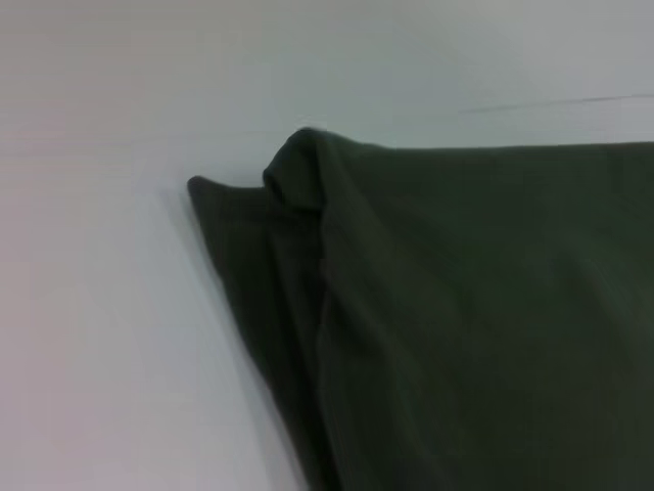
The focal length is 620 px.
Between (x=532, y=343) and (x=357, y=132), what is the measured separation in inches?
7.08

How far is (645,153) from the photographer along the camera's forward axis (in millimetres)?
466

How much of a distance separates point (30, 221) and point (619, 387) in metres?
0.290

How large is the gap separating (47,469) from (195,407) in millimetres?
56

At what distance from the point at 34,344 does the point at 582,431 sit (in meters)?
0.236

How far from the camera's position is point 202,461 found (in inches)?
9.23

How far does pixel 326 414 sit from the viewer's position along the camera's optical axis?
0.851ft

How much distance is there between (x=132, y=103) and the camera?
0.376 m

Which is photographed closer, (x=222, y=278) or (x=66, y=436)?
(x=66, y=436)

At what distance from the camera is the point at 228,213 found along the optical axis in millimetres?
322

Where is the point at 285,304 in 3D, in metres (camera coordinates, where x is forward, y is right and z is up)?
(0.294, -0.016, -0.026)

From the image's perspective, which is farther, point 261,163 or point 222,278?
point 261,163

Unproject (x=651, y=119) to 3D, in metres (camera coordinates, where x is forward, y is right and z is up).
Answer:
(0.519, 0.273, 0.107)

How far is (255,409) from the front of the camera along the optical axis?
254 mm

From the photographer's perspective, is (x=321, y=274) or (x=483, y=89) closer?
(x=321, y=274)

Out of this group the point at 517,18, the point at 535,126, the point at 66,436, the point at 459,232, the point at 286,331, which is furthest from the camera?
the point at 517,18

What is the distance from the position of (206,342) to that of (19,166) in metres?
0.140

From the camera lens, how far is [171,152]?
1.159 feet

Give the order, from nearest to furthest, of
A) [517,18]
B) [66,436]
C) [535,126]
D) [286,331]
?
[66,436]
[286,331]
[535,126]
[517,18]

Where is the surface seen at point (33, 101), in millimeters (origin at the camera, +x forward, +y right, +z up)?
(357, -163, 84)

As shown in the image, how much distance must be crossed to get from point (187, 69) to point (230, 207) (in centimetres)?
14.1

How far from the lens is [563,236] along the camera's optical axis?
371 mm

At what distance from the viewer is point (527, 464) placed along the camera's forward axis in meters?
0.260
